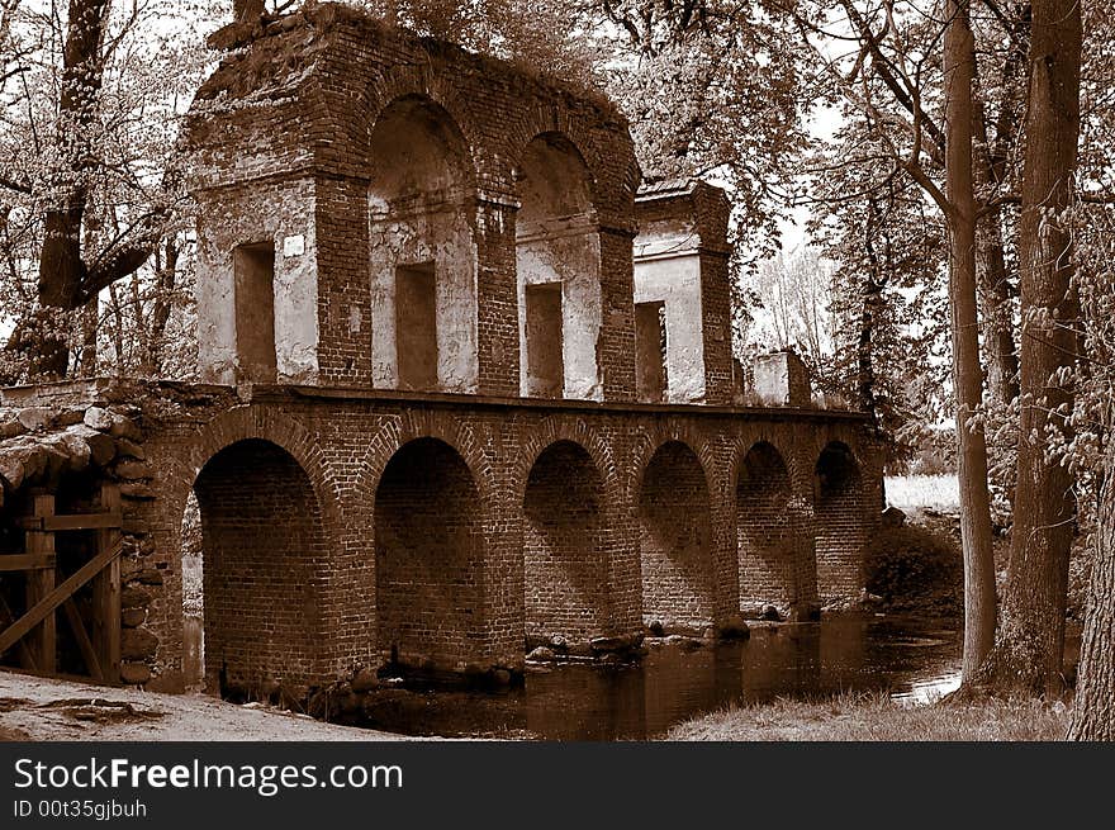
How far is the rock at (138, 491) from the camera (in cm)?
1249.2
